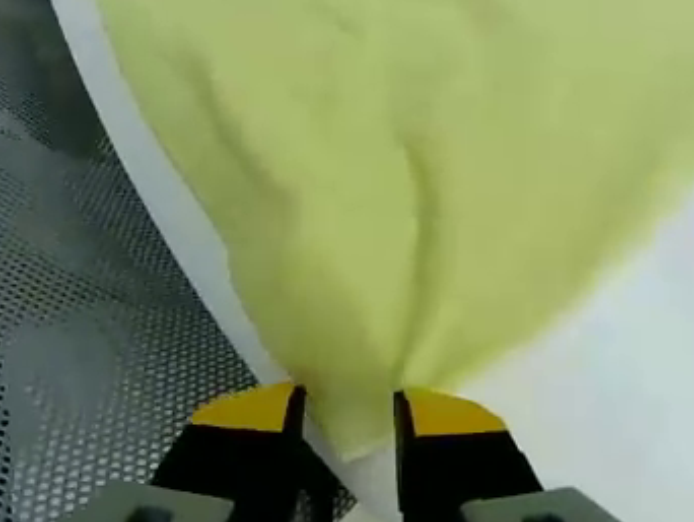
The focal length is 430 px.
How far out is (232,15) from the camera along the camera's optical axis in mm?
163

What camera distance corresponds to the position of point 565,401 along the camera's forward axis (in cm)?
12.3

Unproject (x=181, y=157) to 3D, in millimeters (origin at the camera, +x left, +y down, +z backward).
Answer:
(68, -41, -162)

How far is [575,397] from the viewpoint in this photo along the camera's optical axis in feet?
0.40

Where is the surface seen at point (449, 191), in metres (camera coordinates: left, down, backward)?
(-0.034, -0.022, -0.136)

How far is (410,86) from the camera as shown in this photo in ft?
0.47

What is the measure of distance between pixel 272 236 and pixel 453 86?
8.3 cm

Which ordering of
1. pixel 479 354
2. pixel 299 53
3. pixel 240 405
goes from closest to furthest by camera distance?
1. pixel 240 405
2. pixel 479 354
3. pixel 299 53

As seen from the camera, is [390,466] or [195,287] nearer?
[390,466]

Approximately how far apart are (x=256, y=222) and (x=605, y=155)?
0.13 m

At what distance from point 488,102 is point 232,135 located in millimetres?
96

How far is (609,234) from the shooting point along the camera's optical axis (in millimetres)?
122

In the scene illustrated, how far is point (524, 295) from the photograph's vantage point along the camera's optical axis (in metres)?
0.13

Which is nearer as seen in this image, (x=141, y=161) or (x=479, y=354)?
(x=479, y=354)

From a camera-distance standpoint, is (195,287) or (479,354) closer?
(479,354)

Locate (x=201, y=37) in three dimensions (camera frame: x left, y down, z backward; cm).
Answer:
(6.5, -9.9, -16.6)

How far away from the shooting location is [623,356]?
0.393 feet

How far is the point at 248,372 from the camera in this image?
0.15 m

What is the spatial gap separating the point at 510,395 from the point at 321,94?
124mm

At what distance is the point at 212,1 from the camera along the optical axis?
16.7 centimetres

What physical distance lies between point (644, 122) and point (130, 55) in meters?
0.23

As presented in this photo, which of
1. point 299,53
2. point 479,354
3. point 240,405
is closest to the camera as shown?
point 240,405

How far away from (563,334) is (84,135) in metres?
0.23
